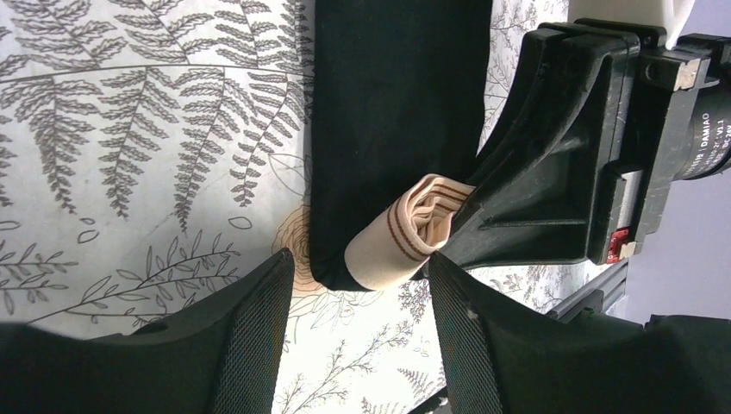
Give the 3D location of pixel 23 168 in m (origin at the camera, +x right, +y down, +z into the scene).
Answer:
(-0.087, -0.011, 0.093)

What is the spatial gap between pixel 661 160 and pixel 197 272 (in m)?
0.18

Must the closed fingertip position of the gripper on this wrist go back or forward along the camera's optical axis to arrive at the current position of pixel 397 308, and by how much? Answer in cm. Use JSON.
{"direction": "forward", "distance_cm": 5.8}

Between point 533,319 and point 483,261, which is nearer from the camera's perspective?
point 533,319

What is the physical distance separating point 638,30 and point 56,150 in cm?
19.3

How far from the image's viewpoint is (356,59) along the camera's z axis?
156mm

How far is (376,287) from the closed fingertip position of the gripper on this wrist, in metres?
0.02

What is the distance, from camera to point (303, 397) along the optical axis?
0.17m

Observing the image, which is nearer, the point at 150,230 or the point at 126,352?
the point at 126,352

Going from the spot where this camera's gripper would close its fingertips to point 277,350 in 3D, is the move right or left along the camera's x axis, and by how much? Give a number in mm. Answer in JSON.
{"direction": "left", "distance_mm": 28}

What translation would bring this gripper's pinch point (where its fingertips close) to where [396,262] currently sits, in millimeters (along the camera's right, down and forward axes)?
(14, 2, 1)

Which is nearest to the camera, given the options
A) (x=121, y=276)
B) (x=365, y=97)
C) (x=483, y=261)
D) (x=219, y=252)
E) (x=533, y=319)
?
(x=533, y=319)

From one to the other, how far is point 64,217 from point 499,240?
17.0 cm

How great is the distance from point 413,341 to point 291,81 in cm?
16.1

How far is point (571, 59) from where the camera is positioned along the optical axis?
0.14 m

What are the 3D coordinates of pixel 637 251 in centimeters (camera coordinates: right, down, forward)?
(12.4, 1.8, 16.8)

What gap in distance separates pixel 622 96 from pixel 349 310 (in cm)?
14.5

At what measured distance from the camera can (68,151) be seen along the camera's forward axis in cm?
9.9

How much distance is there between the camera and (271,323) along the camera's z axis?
0.11m

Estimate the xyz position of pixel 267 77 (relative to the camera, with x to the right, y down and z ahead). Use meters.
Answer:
(-0.037, -0.050, 0.138)

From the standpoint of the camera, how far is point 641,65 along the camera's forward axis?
13.0cm

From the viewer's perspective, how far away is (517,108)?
170mm

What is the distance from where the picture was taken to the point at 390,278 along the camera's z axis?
0.15 metres

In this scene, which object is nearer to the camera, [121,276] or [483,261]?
[121,276]

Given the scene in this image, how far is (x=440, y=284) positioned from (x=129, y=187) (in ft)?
0.34

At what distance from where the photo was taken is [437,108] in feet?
0.57

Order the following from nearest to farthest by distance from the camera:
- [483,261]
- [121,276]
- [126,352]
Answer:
[126,352] < [121,276] < [483,261]
